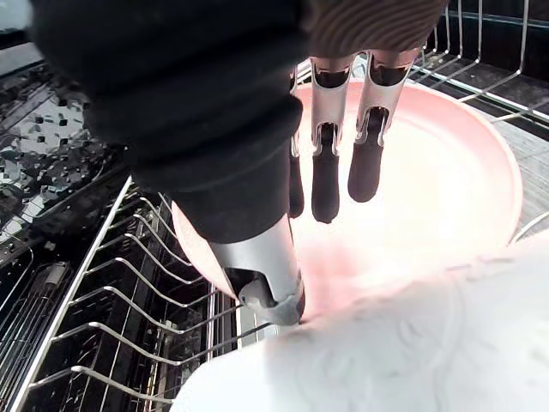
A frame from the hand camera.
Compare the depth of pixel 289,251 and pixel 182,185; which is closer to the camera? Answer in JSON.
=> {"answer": "pixel 182,185"}
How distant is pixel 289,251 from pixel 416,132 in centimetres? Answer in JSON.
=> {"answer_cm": 17.8}
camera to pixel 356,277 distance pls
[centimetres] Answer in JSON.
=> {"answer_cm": 17.2}
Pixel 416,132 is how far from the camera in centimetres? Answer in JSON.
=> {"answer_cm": 20.2}
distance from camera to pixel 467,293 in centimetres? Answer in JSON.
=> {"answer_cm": 6.6}
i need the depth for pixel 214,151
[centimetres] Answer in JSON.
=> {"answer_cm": 5.1}
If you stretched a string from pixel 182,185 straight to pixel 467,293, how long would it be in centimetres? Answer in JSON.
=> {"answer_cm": 7.4}
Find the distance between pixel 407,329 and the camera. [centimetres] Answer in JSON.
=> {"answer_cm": 6.1}
